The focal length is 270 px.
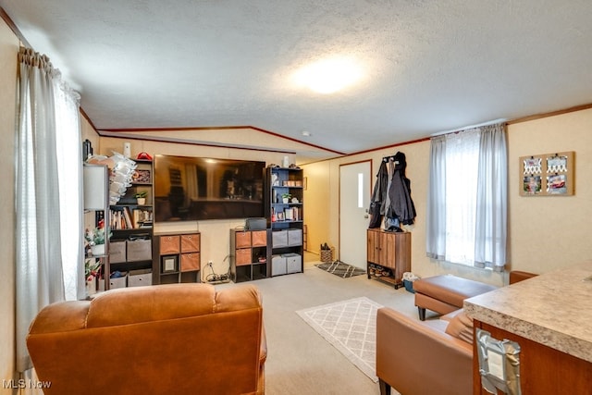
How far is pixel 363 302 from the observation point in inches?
134

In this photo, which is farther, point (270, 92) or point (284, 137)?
point (284, 137)

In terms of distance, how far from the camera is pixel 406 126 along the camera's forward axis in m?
3.51

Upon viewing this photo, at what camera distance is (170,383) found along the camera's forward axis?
1.16 metres

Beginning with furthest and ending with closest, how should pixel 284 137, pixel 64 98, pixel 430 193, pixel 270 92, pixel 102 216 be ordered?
pixel 284 137, pixel 430 193, pixel 102 216, pixel 270 92, pixel 64 98

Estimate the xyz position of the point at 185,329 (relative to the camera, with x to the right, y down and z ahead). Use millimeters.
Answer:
(-456, 545, 1122)

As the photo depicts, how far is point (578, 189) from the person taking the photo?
263 cm

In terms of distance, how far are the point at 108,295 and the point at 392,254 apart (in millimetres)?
3747

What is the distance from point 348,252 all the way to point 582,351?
4.97 m

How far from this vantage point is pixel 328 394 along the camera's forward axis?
1.87m

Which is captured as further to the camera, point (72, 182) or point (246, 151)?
point (246, 151)

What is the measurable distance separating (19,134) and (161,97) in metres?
1.39

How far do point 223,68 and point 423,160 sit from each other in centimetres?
317

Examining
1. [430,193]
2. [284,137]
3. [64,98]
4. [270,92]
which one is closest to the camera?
[64,98]

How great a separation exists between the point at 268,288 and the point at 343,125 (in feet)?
8.46

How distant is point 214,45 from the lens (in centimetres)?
178

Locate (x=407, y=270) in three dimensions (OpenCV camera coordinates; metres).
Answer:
(1.72, 1.12, 4.19)

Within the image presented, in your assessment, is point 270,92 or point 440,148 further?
point 440,148

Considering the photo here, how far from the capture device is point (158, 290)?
1168 mm

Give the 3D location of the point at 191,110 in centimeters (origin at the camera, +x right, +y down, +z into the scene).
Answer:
(-121, -100, 313)

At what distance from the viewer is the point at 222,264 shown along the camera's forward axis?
4566 mm

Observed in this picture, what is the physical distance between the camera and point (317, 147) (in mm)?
5055

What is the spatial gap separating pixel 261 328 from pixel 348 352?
4.60ft
